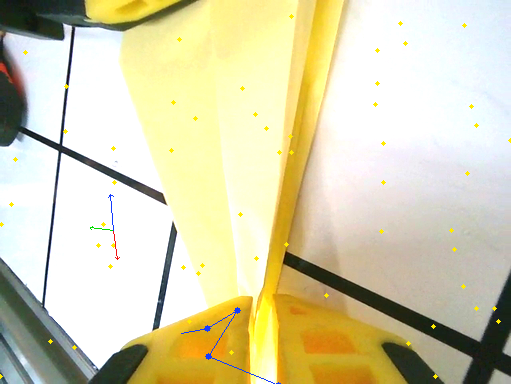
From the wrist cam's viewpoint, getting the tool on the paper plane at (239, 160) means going up.
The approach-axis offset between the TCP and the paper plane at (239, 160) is 27 mm.
